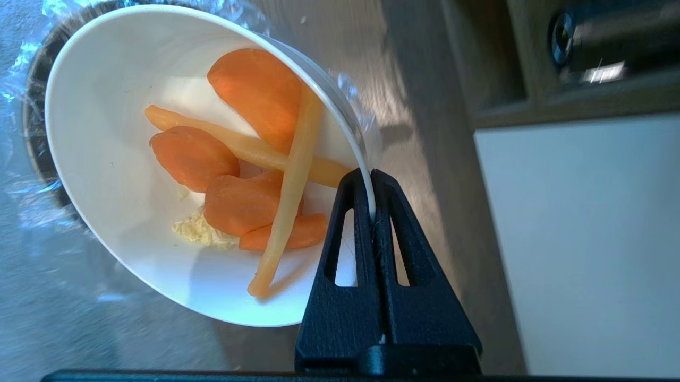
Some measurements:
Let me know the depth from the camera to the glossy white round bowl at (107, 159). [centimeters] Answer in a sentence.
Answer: The glossy white round bowl at (107, 159) sits 13.6 centimeters from the camera.
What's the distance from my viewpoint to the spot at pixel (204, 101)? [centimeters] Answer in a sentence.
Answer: In camera coordinates, the spot at pixel (204, 101) has a depth of 14.9 centimeters.
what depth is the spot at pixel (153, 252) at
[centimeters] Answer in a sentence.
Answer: The z-distance from the camera to the spot at pixel (153, 252) is 14.6 centimeters.
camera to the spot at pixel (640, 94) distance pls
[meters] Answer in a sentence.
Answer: Relative to the camera, the spot at pixel (640, 94) sits at a depth of 0.192 meters.
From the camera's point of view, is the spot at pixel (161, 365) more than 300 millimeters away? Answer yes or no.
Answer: yes
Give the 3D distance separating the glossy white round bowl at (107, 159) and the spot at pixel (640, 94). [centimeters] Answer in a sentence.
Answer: From the glossy white round bowl at (107, 159) to the spot at pixel (640, 94) it is 27.3 centimeters.
